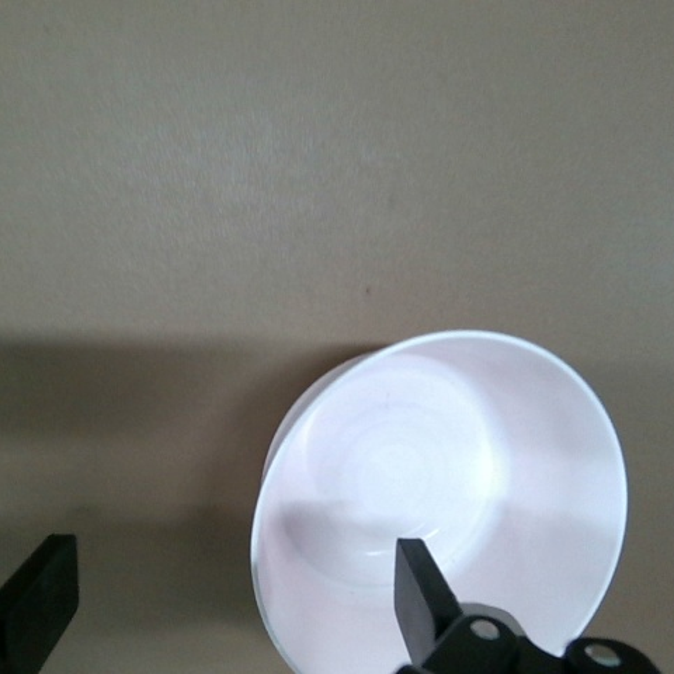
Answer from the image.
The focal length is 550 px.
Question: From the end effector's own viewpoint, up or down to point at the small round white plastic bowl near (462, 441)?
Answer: Up.

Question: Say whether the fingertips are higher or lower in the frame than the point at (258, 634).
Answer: Higher.

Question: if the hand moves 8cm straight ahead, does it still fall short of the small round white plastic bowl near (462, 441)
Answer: Nope.

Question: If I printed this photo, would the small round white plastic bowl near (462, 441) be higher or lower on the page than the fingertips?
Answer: Higher.

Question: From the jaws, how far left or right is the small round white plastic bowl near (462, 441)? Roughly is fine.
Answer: Right 8cm.

